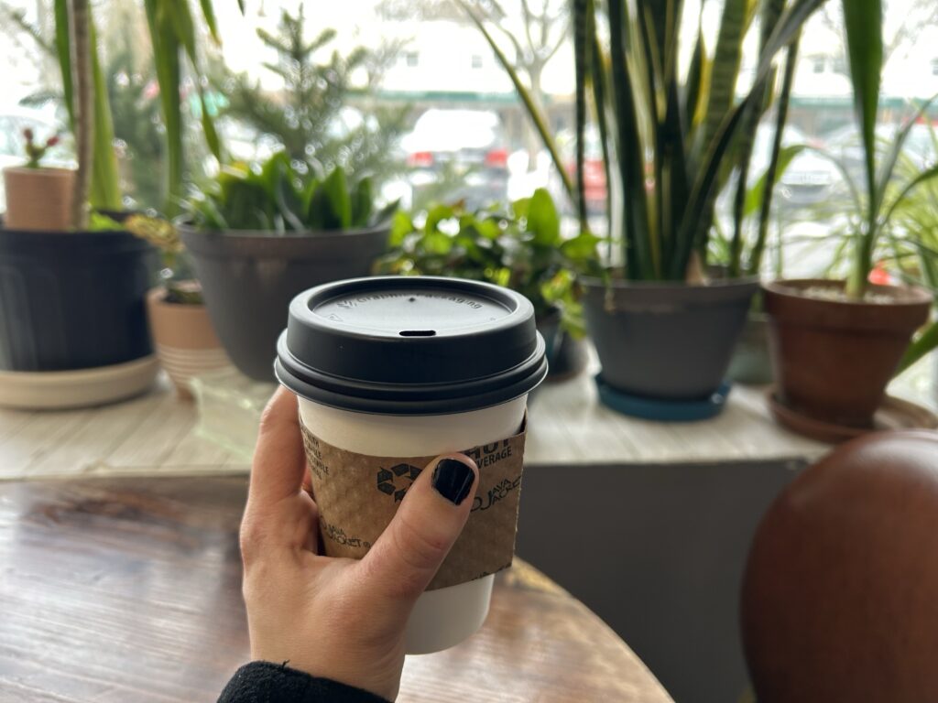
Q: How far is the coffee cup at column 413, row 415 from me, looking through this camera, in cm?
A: about 28.6 cm
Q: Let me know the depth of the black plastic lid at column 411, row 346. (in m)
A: about 0.282 m
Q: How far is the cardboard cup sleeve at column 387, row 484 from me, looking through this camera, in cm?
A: about 30.2 cm
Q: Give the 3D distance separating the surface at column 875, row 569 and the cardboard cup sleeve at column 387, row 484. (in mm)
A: about 268 mm
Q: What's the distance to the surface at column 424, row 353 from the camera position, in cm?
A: about 28.3 cm
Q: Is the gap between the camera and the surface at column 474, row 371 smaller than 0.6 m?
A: yes
